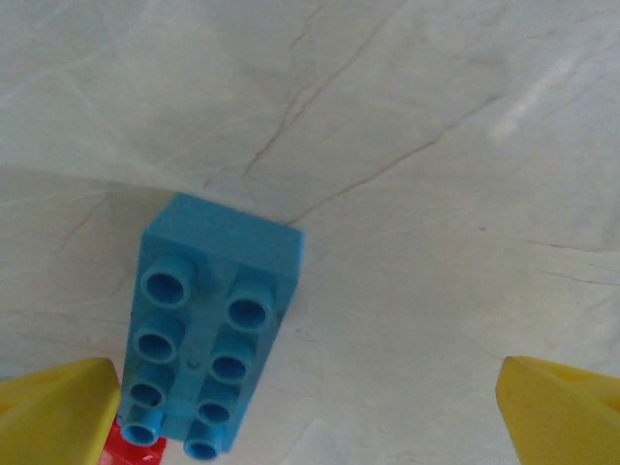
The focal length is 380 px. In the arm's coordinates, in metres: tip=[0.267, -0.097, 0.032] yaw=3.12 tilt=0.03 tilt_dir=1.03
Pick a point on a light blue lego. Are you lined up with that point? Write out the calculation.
Light blue lego: at (213, 325)
Going straight down, the gripper lands at: (308, 329)
Offset right in the picture ≈ -0.020 m
Offset up in the picture ≈ 0.021 m
Picture right, in the arm's axes = (cos(yaw), sin(yaw)) = (cos(3.12), sin(3.12)) = (-1.000, 0.022)
Picture up, in the arm's axes = (-sin(yaw), cos(yaw)) = (-0.022, -1.000)
Move = offset right × picture right + offset up × picture up = -0.020 × (-1.000, 0.022) + 0.021 × (-0.022, -1.000) = (0.020, -0.021) m
Goal = tip + move = (0.267, -0.097) + (0.020, -0.021) = (0.287, -0.118) m
Length of the move = √(0.020² + (-0.021)²) = 0.029 m
Lined up (within 0.02 m)? 0.029 ≥ 0.02, so no
